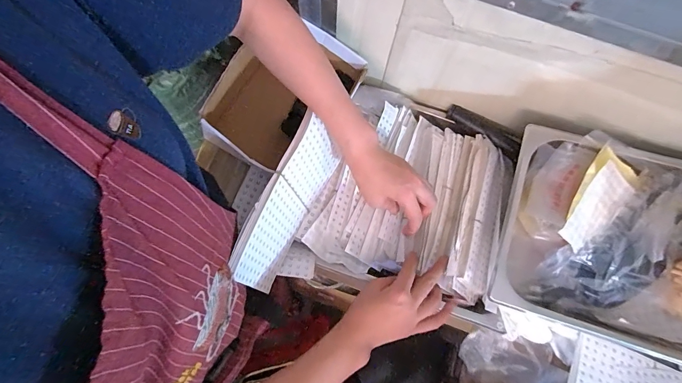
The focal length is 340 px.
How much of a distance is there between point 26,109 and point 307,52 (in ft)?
0.938

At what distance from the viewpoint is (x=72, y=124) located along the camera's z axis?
191 mm

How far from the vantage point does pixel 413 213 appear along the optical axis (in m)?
0.475

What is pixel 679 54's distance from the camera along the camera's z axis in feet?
1.216

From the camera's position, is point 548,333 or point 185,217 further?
point 548,333

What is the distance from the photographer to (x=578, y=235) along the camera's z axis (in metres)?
0.434

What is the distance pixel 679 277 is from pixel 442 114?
1.317 ft

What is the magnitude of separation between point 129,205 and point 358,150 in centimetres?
28.6

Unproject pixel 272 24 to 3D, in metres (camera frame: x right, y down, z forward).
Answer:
(-0.076, -0.187, 0.382)

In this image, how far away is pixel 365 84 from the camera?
604 mm

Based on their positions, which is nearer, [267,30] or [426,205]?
[267,30]

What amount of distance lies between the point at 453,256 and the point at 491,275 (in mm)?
54

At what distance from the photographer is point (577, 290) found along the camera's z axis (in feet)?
1.557

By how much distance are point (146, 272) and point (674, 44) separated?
55.1cm

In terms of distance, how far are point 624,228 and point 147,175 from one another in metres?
0.538

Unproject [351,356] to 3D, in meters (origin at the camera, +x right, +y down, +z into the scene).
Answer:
(0.013, 0.199, 0.409)

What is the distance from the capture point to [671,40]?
360 mm

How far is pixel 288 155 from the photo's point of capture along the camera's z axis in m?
0.423

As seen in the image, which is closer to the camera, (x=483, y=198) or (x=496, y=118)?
(x=483, y=198)

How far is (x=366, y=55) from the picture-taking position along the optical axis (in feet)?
1.818

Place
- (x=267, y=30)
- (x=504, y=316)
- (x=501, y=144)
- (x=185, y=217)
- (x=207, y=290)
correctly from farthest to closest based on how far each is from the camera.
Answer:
1. (x=501, y=144)
2. (x=504, y=316)
3. (x=267, y=30)
4. (x=207, y=290)
5. (x=185, y=217)

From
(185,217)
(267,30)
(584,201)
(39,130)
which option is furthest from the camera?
(584,201)

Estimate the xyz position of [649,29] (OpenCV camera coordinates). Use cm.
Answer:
(32.5, -17.1, 35.8)
